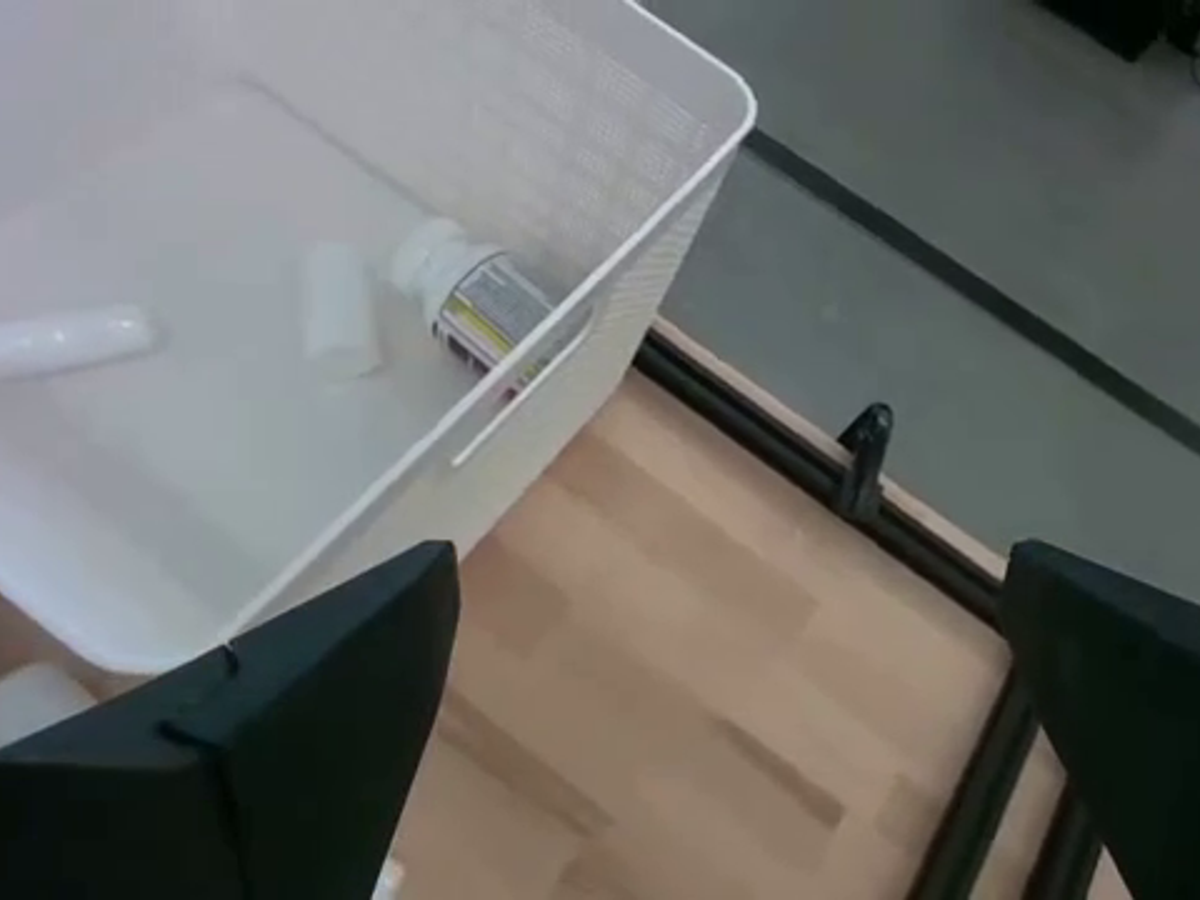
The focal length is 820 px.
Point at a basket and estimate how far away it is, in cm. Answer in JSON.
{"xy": [136, 146], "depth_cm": 50.0}
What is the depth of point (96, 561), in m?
0.399
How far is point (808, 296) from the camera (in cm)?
173.7
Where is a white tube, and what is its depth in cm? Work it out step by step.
Location: (341, 323)
Endpoints: (328, 243), (346, 379)
Size in pixels = sqrt((346 - 328)^2 + (379 - 243)^2) = 137 px
Real size ≈ 8.1 cm
Depth = focal length * real size / size in pixels = 820 * 8.1 / 137 = 48.5 cm
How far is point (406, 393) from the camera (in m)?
0.464
